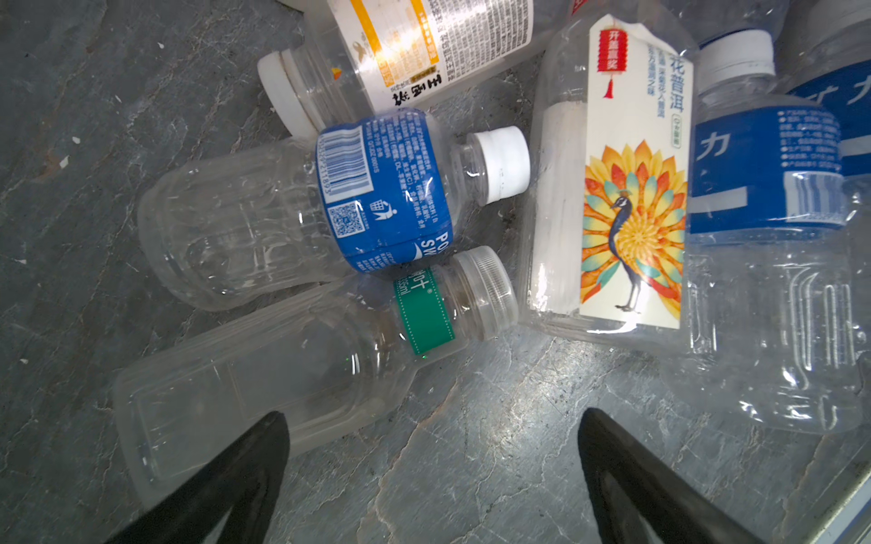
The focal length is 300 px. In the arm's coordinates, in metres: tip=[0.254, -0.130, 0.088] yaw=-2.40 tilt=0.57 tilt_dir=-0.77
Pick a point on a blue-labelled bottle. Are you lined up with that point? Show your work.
Blue-labelled bottle: at (286, 214)
Where the gripper would land: (436, 370)
Gap right in the image ≈ -0.058 m
Gap up in the image ≈ 0.069 m
Image right, in the arm's axes = (cos(yaw), sin(yaw)) = (cos(-2.40), sin(-2.40)) = (-0.737, -0.675)
Image up, in the arm's axes = (-sin(yaw), cos(yaw)) = (0.675, -0.737)
Move = gap right * image right + gap up * image up = -0.058 * (-0.737, -0.675) + 0.069 * (0.675, -0.737) = (0.089, -0.012) m
Target = tip + move = (0.254, -0.130) + (0.089, -0.012) = (0.343, -0.142) m
Length of the move = sqrt(0.089^2 + (-0.012)^2) = 0.090 m
Lined up (within 0.02 m)? 0.090 >= 0.02, so no
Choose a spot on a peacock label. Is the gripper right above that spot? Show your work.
Peacock label: at (639, 85)
Where the gripper would land: (436, 370)
Gap right in the image ≈ 0.080 m
Gap up in the image ≈ 0.115 m
Image right, in the arm's axes = (cos(yaw), sin(yaw)) = (cos(-2.40), sin(-2.40)) = (-0.737, -0.675)
Image up, in the arm's axes = (-sin(yaw), cos(yaw)) = (0.675, -0.737)
Move = gap right * image right + gap up * image up = 0.080 * (-0.737, -0.675) + 0.115 * (0.675, -0.737) = (0.019, -0.139) m
Target = tip + move = (0.254, -0.130) + (0.019, -0.139) = (0.273, -0.269) m
Length of the move = sqrt(0.019^2 + (-0.139)^2) = 0.140 m
Lined up (within 0.02 m)? 0.140 >= 0.02, so no
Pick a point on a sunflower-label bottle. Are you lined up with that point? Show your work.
Sunflower-label bottle: at (612, 125)
Where the gripper would land: (436, 370)
Gap right in the image ≈ 0.069 m
Gap up in the image ≈ 0.100 m
Image right, in the arm's axes = (cos(yaw), sin(yaw)) = (cos(-2.40), sin(-2.40)) = (-0.737, -0.675)
Image up, in the arm's axes = (-sin(yaw), cos(yaw)) = (0.675, -0.737)
Move = gap right * image right + gap up * image up = 0.069 * (-0.737, -0.675) + 0.100 * (0.675, -0.737) = (0.017, -0.120) m
Target = tip + move = (0.254, -0.130) + (0.017, -0.120) = (0.271, -0.250) m
Length of the move = sqrt(0.017^2 + (-0.120)^2) = 0.121 m
Lined up (within 0.02 m)? 0.121 >= 0.02, so no
